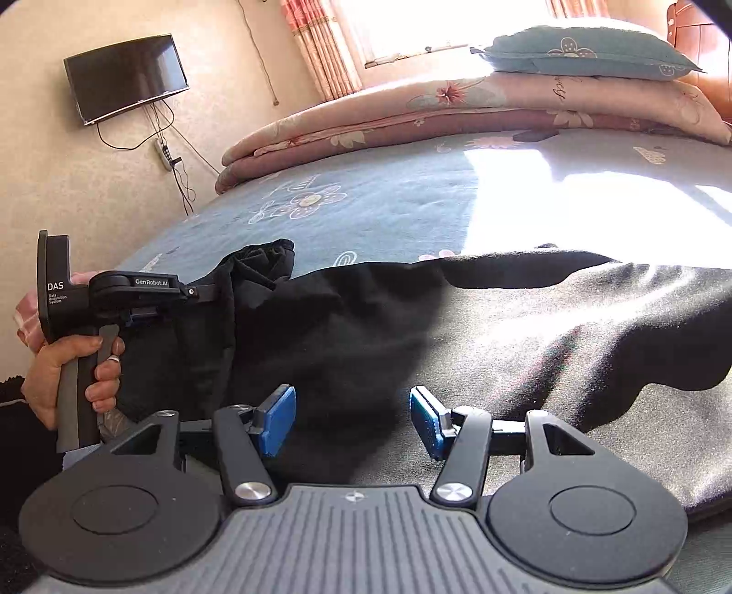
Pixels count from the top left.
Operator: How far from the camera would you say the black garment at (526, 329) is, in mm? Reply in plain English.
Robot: The range from the camera to the black garment at (526, 329) is 230 millimeters.
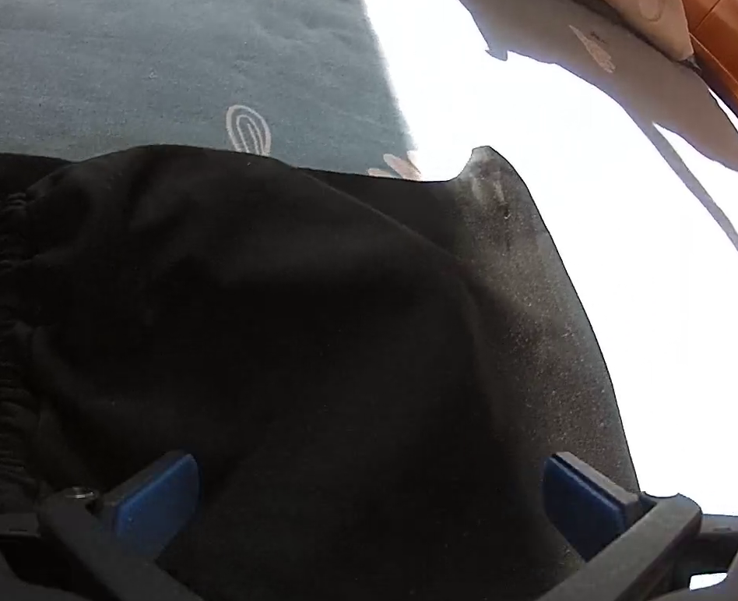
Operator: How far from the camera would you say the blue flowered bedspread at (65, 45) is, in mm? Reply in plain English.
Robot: The range from the camera to the blue flowered bedspread at (65, 45) is 317 millimeters.
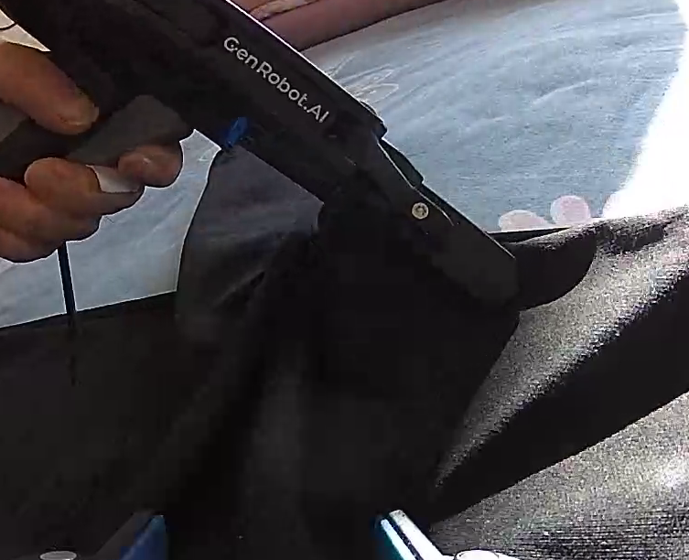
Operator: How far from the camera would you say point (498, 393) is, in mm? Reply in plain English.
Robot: The range from the camera to point (498, 393) is 198 millimeters.
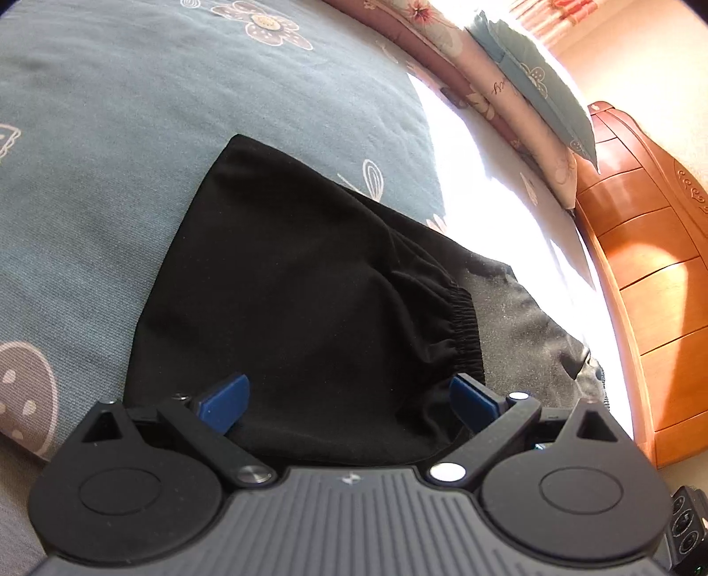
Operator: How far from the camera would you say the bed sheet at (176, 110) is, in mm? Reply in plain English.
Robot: The range from the camera to the bed sheet at (176, 110) is 210 millimeters.
